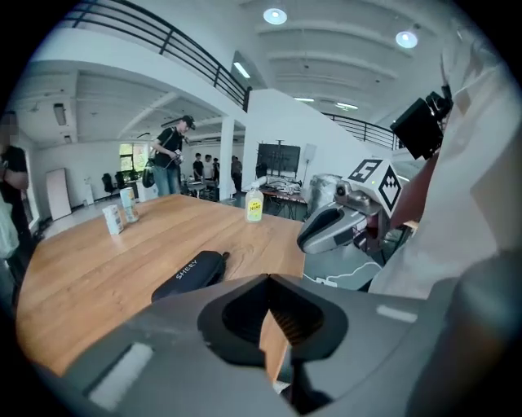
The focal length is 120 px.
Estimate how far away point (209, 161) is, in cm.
382.7
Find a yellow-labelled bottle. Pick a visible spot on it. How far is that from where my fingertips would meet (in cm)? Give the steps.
Where the fingertips would meet: at (272, 268), depth ≈ 11.0 cm
Yellow-labelled bottle: at (254, 195), depth ≈ 48.4 cm
Forward = object depth - fingertip depth = 48.4 - 11.0 = 37.4 cm
Right of the fingertips ≈ -4.6 cm
Down from the fingertips ≈ -11.6 cm
Distance = sqrt(forward^2 + right^2 + down^2) = sqrt(37.4^2 + (-4.6)^2 + (-11.6)^2) = 39.4 cm
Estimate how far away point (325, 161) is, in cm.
294.9
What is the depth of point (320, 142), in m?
2.851
